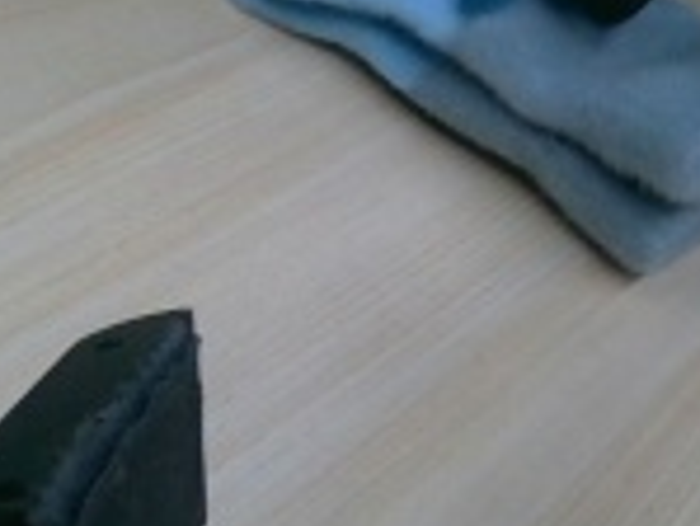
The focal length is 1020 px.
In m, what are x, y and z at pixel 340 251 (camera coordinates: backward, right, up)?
(-0.198, -0.001, 0.002)

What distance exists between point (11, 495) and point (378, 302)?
0.13 metres

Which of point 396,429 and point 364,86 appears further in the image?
point 364,86

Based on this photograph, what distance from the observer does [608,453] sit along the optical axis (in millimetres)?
177

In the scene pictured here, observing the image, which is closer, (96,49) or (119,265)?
(119,265)

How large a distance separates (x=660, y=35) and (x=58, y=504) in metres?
0.19

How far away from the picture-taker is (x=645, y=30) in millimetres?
222

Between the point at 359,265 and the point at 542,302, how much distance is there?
0.121 ft

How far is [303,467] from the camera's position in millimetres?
165

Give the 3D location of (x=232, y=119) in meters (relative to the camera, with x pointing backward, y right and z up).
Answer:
(-0.218, -0.024, 0.030)

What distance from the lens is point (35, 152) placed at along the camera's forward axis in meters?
0.20

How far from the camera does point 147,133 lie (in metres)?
0.21

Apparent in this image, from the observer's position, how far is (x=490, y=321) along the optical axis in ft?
0.64

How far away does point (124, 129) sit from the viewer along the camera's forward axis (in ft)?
0.69

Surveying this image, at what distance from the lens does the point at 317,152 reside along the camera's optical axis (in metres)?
0.22

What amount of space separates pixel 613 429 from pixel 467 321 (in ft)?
0.11

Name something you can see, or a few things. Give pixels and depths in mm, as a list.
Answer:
- glove [622,105]: 201 mm
